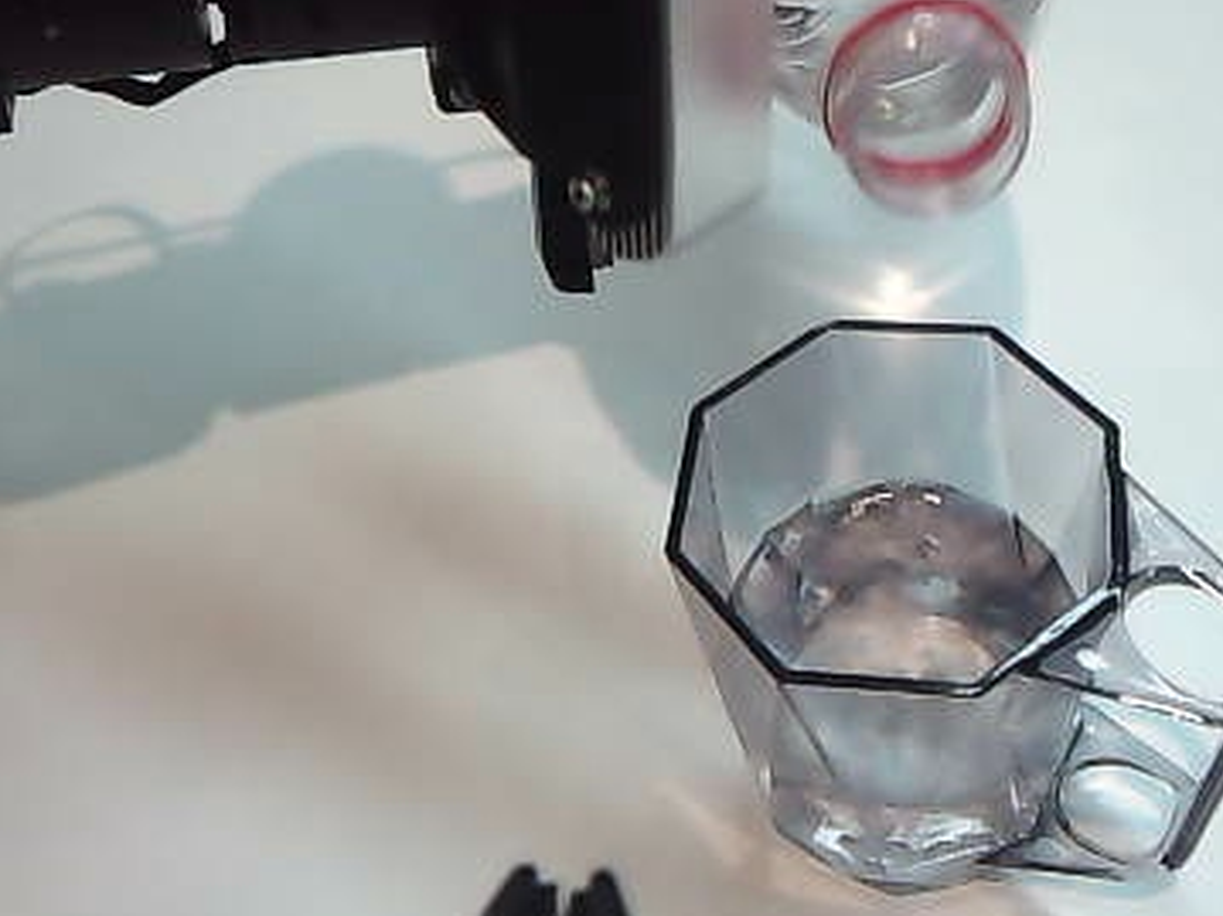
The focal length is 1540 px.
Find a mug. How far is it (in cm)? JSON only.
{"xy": [1003, 713], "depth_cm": 25.5}
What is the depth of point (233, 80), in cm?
52.9
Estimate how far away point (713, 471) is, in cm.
29.2
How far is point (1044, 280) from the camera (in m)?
0.43
